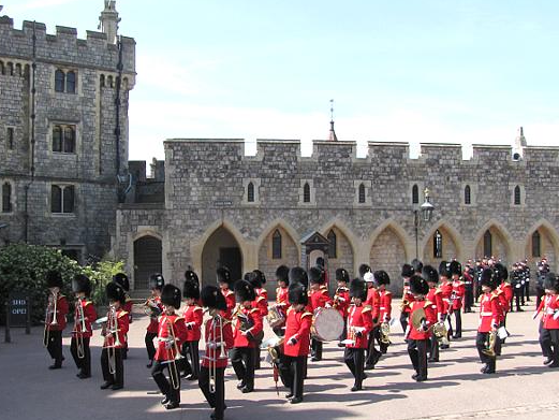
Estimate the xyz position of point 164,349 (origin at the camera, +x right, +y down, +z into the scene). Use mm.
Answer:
(-1450, 1762, 9500)

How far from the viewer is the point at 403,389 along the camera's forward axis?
36.6ft

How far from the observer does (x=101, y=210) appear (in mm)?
32194

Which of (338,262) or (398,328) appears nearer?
(398,328)

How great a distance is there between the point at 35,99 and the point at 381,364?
73.9ft

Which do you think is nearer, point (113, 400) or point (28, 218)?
point (113, 400)

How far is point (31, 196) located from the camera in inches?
1215

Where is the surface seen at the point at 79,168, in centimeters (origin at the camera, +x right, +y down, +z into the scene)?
(-854, -179, 3202)

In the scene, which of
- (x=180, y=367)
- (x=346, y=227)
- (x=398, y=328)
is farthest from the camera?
(x=346, y=227)

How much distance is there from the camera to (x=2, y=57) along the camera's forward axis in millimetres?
30451

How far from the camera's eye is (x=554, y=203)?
3092cm

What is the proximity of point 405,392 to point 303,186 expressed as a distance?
60.7 feet

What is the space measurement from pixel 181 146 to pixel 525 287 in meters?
13.1

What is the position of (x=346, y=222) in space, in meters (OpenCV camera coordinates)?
(2.56, 0.50, 29.31)

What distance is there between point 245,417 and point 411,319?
352cm

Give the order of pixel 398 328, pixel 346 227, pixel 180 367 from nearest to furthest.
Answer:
1. pixel 180 367
2. pixel 398 328
3. pixel 346 227

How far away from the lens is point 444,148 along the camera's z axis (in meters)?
30.2

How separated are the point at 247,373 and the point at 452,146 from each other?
21.2m

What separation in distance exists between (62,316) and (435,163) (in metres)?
20.1

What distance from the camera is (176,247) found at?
28082 millimetres

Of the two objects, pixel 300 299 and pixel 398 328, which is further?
pixel 398 328

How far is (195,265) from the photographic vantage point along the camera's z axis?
92.3 feet

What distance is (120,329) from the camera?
1121cm
